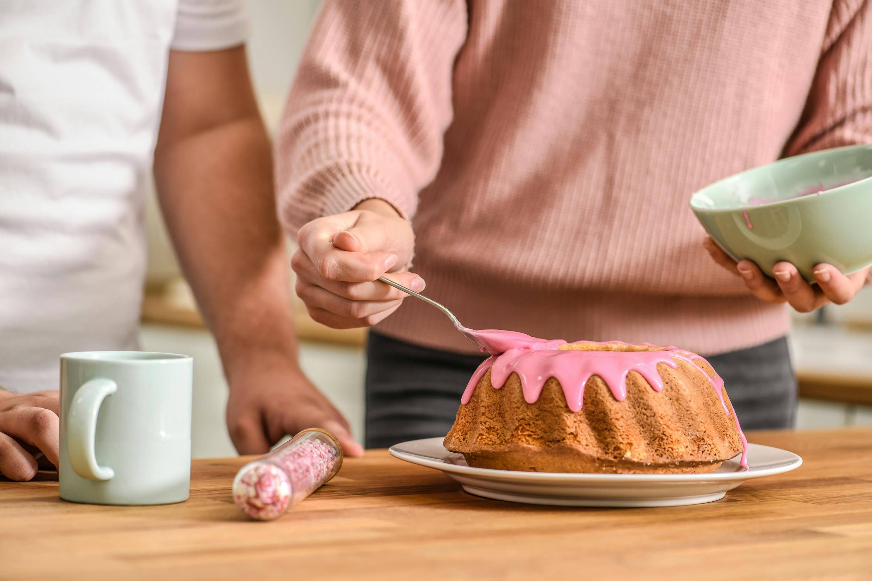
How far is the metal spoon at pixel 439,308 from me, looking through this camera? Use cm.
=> It's 90.7 centimetres away.
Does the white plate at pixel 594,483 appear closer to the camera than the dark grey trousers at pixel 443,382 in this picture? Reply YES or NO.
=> YES.
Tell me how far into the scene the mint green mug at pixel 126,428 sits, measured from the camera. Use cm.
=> I'd say 77.4 centimetres.
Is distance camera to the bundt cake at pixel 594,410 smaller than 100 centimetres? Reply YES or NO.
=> YES.
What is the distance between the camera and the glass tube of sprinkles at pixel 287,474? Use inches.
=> The glass tube of sprinkles at pixel 287,474 sits about 30.1 inches away.
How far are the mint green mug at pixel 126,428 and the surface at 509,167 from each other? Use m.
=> roughly 0.519 metres
